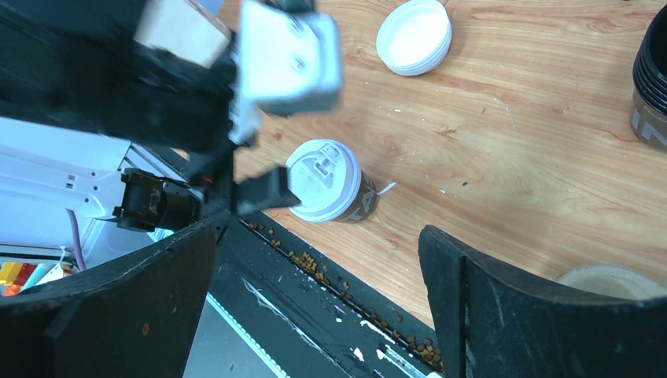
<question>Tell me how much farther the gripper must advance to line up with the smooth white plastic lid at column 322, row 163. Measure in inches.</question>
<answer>6.3 in.</answer>
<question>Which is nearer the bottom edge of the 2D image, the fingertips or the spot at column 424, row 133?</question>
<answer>The fingertips.</answer>
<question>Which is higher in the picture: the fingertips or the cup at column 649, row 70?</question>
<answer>The cup at column 649, row 70.</answer>
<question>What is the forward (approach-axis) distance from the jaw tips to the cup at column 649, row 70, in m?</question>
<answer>0.123 m.</answer>
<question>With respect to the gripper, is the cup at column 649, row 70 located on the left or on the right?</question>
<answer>Right.</answer>
